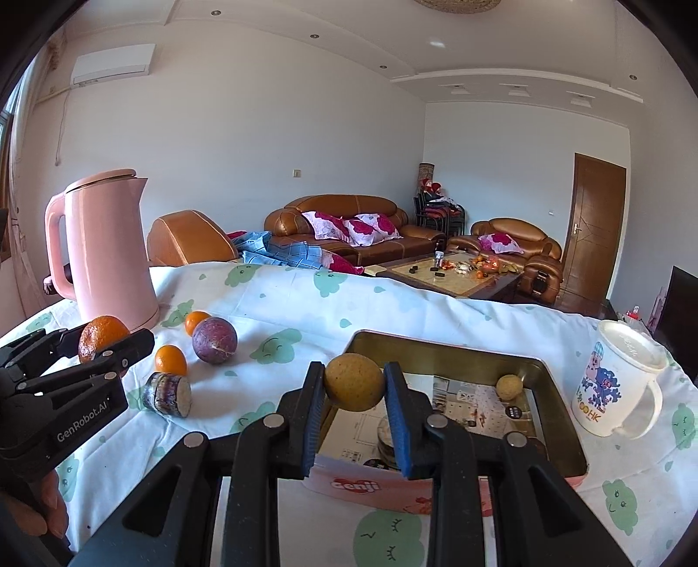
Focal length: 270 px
The depth of the purple round fruit at (214,339) is 25 centimeters.
The open tin box at (562,436) sits 14 centimeters from the camera.
Comparing how far the cut purple stub at (168,394) and the spot at pixel (504,235) are from the camera, the nearer is the cut purple stub at (168,394).
From the camera's viewpoint, the closer of the green-patterned tablecloth at (305,305) and the small yellow-brown round fruit at (354,382) is the small yellow-brown round fruit.
Between the small yellow fruit at (510,386) and the spot at pixel (388,72), the one that comes first in depth is the small yellow fruit at (510,386).
The straight-line distance between the spot at pixel (374,509) and the cut purple stub at (168,394) is 18 centimeters.
Between the spot at pixel (537,223) and the spot at pixel (219,147), the greater distance from the camera belongs to the spot at pixel (537,223).
